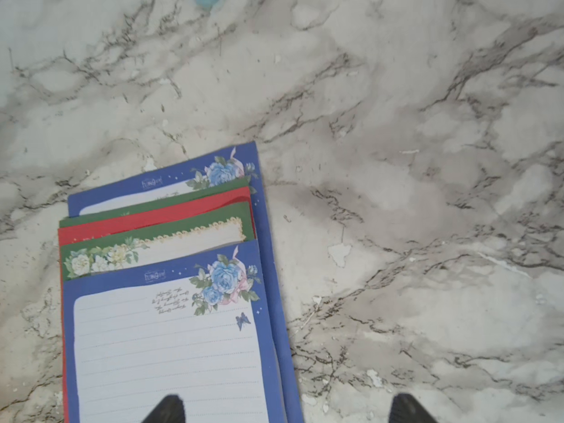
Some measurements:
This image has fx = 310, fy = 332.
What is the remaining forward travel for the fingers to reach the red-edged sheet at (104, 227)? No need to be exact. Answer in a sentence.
In the gripper's forward direction, the gap from the tips to the red-edged sheet at (104, 227) measures 17 centimetres.
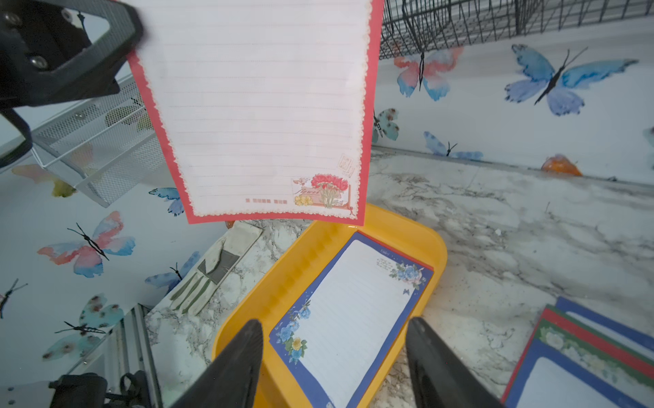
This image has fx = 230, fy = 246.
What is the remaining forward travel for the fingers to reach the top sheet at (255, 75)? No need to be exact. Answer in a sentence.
In the gripper's forward direction, the gap from the tips to the top sheet at (255, 75) measures 10 centimetres.
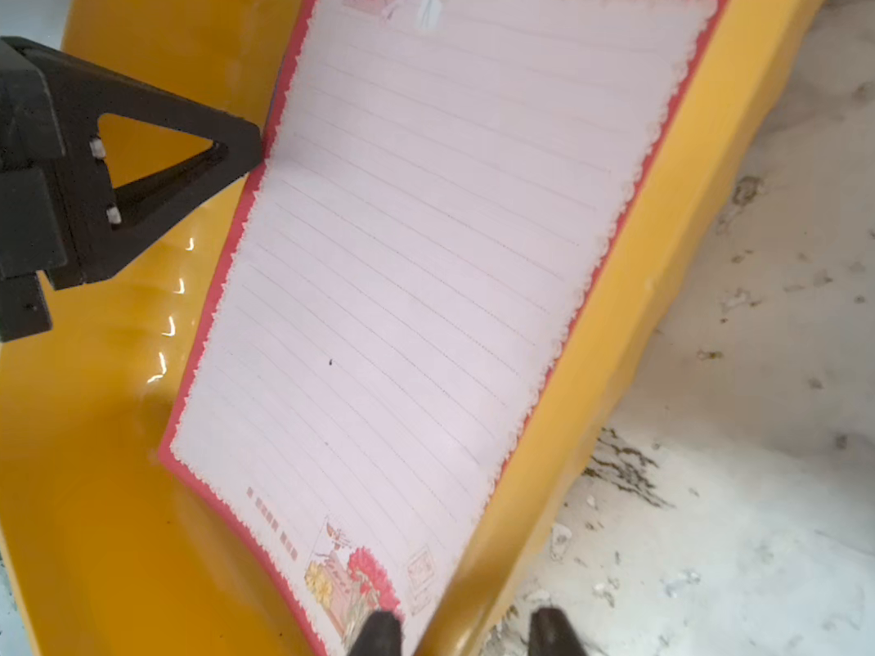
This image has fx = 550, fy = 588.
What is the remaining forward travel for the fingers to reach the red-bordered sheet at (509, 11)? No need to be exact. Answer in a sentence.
In the gripper's forward direction, the gap from the tips to the red-bordered sheet at (509, 11) measures 11 centimetres.
